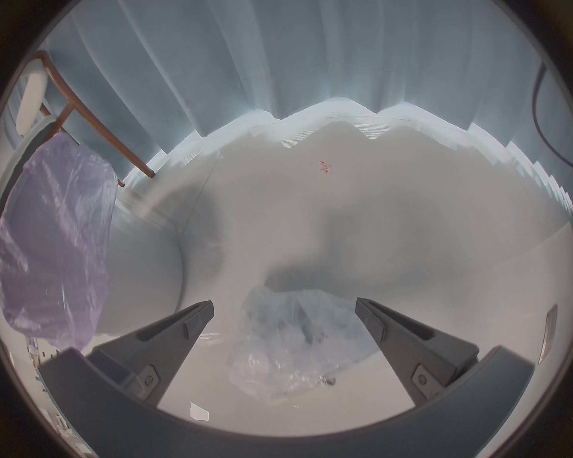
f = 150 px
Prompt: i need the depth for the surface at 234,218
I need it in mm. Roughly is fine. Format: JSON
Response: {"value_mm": 224}

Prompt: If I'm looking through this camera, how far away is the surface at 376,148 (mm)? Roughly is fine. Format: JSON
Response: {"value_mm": 207}

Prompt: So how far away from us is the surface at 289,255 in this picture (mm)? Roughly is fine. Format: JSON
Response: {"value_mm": 173}

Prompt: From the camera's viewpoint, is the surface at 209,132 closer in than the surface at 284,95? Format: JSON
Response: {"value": false}

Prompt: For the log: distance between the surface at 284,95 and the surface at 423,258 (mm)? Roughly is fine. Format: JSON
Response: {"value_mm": 349}

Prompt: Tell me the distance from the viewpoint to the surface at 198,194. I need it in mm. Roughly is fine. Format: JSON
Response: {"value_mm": 281}

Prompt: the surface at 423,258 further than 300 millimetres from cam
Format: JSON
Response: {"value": false}

